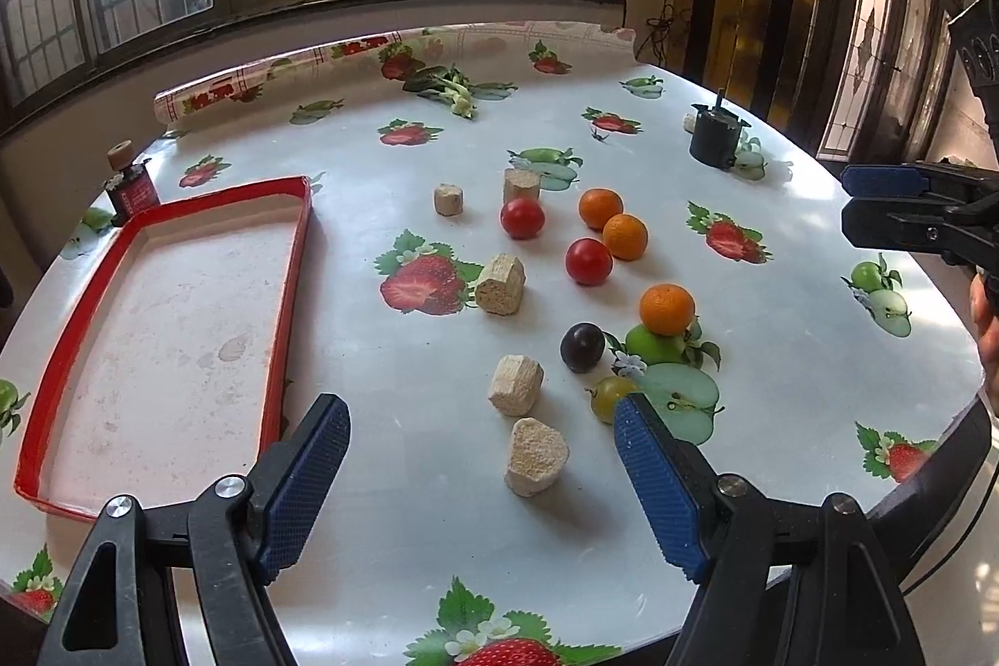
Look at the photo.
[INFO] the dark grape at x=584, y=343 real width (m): 0.024
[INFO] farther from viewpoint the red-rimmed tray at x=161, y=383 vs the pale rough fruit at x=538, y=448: red-rimmed tray
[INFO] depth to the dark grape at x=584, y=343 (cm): 22.8
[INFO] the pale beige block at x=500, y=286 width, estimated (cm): 2.9
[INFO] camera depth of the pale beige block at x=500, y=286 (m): 0.259
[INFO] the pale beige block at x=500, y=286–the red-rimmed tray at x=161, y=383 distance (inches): 9.3
